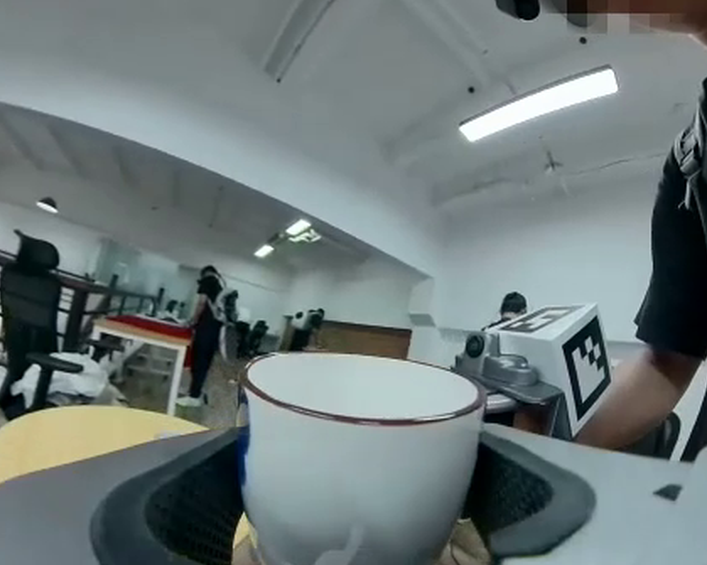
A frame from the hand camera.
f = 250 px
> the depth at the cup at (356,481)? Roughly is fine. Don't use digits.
five centimetres
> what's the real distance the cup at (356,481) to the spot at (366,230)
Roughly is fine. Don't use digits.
two hundred eighty-nine centimetres
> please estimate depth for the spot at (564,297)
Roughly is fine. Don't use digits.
two hundred eighteen centimetres
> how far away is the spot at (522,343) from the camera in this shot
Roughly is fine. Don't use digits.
sixteen centimetres
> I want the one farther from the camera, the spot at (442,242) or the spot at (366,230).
the spot at (442,242)
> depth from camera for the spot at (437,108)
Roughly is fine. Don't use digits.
two hundred forty-two centimetres
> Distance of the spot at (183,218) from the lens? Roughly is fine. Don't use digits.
four hundred eight centimetres
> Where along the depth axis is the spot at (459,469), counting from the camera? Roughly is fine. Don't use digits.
six centimetres
